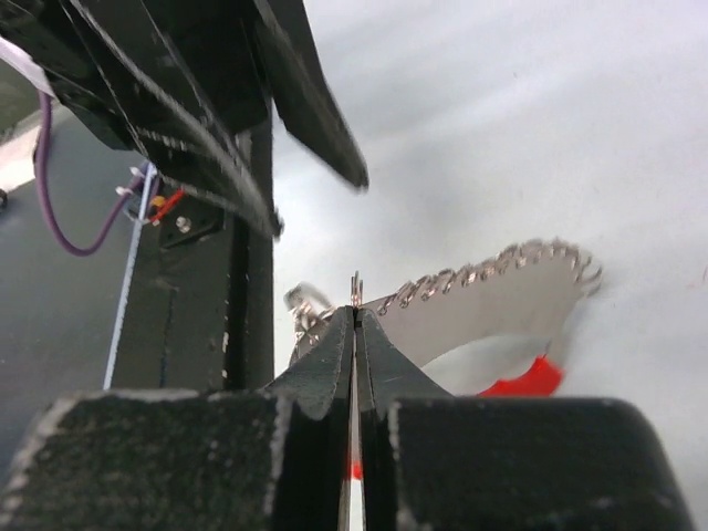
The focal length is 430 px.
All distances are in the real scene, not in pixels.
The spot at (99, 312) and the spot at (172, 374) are 5.5 in apart.
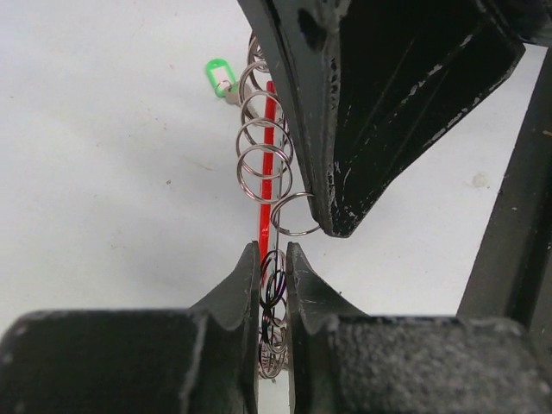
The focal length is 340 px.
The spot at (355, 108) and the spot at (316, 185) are 1.1 in apart.
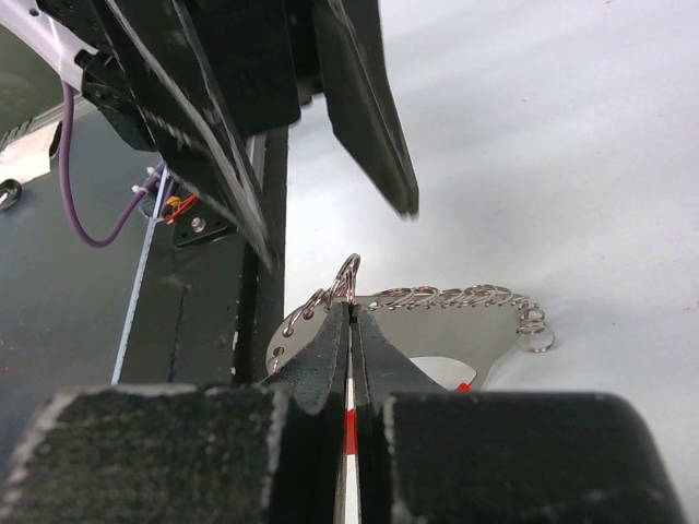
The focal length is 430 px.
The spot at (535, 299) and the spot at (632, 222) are 3.0 in apart.
